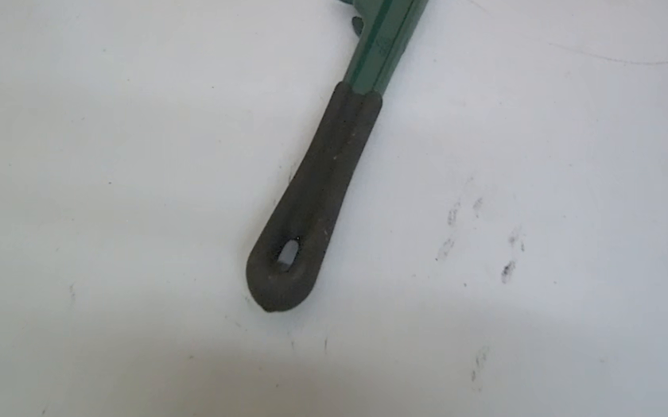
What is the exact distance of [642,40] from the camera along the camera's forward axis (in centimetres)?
28.9

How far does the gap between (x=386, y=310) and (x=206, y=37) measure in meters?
0.182

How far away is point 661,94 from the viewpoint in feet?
0.871

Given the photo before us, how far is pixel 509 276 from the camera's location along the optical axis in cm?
21.0

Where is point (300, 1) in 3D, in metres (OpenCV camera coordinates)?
(-0.021, -0.119, 0.314)

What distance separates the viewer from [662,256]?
21.5 centimetres

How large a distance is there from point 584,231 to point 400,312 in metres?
0.084

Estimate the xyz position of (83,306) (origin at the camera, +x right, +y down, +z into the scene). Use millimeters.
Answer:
(-95, 34, 203)

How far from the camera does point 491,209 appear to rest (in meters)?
0.227

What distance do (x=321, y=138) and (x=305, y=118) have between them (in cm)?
2.4

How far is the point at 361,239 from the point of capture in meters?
0.218

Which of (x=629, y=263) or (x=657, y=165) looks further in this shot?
(x=657, y=165)

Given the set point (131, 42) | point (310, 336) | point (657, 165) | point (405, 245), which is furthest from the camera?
point (131, 42)

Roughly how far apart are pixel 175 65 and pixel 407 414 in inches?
7.86

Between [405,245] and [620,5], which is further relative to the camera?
[620,5]

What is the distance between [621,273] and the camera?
0.693ft

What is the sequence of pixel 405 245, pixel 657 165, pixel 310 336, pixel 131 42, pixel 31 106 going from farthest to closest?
pixel 131 42, pixel 31 106, pixel 657 165, pixel 405 245, pixel 310 336

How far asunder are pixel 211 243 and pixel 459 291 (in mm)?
99

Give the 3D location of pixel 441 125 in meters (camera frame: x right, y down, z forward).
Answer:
(0.051, -0.038, 0.253)

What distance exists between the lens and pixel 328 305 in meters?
0.203

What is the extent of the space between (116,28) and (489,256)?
0.238 meters

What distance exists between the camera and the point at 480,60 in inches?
10.99

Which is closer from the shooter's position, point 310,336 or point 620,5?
point 310,336
